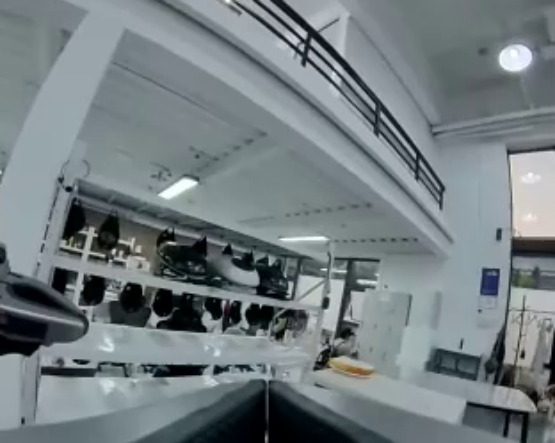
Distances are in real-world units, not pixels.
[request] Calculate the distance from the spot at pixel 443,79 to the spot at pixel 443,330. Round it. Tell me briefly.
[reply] Somewhere around 4.5 metres.
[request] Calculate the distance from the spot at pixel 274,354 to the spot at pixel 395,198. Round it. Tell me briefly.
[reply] Somewhere around 2.1 metres.
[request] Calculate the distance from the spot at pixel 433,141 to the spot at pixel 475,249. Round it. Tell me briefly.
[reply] Somewhere around 2.2 metres.
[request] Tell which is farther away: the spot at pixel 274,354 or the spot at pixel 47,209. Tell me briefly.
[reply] the spot at pixel 274,354
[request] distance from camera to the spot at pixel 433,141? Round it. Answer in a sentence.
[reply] It's roughly 4.8 metres from the lens.
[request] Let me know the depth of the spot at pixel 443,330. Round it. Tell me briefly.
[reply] Roughly 3.8 metres from the viewpoint.
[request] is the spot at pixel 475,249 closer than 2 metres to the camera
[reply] Nope.
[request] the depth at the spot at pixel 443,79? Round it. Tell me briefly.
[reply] Estimated at 4.4 metres.
